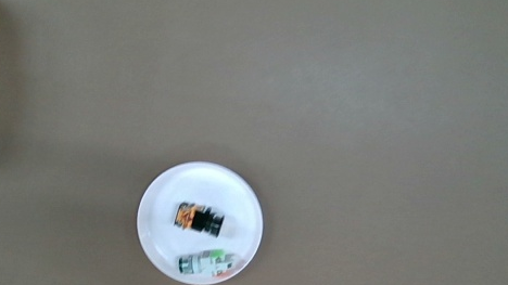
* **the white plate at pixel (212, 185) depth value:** 61.3 cm
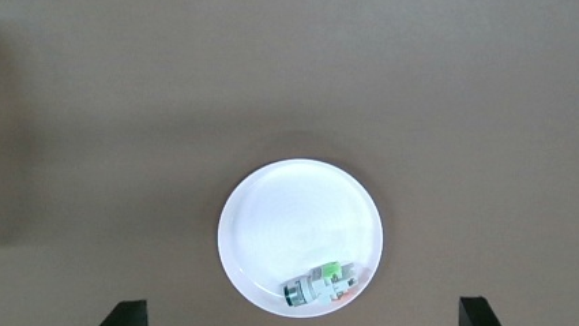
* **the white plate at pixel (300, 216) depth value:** 59.3 cm
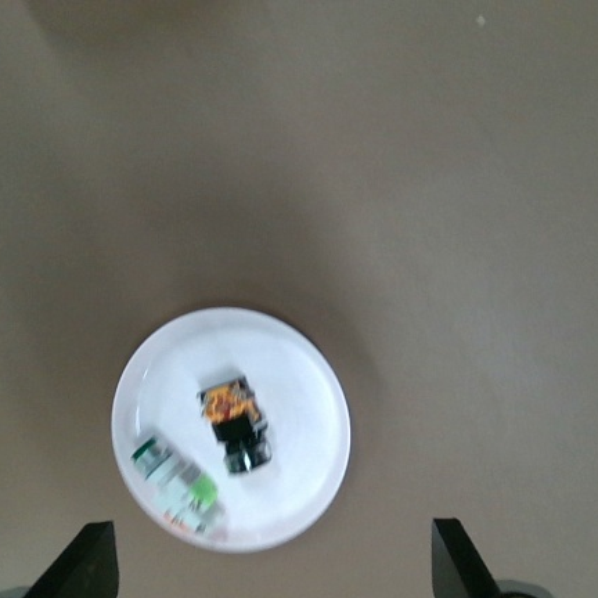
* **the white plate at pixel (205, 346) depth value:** 40.5 cm
